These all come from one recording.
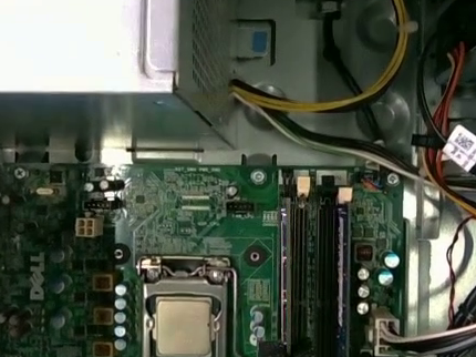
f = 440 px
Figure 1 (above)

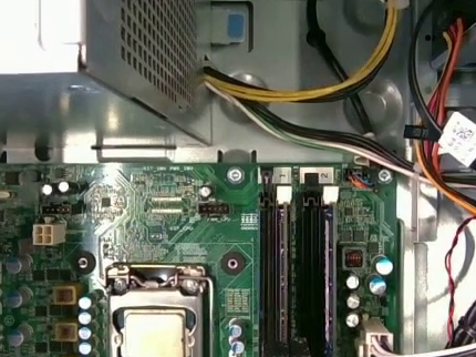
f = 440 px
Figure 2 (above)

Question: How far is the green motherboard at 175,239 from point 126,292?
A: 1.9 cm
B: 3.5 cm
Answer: B

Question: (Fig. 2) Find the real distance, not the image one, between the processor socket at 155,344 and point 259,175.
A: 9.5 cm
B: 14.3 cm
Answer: A

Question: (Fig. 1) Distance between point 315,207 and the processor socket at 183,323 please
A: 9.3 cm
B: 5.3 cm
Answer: A

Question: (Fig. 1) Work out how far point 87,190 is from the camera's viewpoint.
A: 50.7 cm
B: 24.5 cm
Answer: B

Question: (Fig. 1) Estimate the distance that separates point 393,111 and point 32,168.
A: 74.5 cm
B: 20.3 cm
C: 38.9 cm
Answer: B

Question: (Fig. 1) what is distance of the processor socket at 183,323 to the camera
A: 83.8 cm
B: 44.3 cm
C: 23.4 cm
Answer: C

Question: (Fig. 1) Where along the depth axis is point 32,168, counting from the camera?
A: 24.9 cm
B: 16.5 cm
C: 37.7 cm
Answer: A

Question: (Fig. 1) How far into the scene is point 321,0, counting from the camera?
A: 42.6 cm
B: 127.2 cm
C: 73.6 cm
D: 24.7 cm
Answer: D

